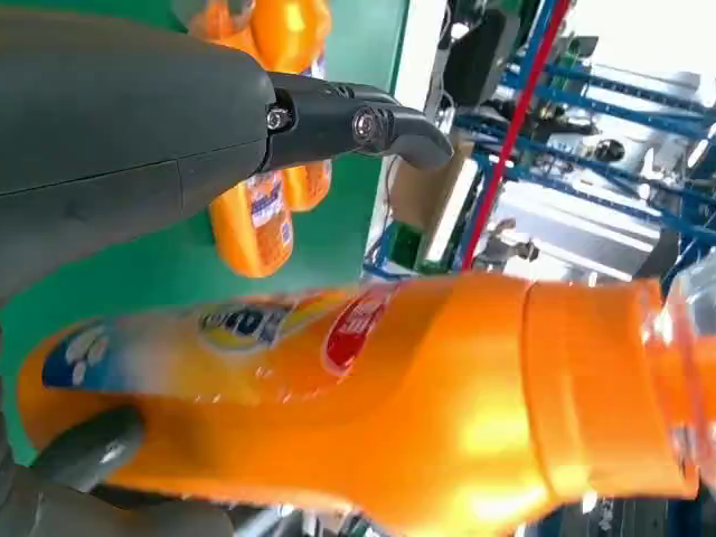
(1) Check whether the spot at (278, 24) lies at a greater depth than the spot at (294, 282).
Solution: No
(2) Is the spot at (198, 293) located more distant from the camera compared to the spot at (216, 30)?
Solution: Yes
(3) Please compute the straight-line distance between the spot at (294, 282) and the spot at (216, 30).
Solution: Somewhere around 19.9 inches.
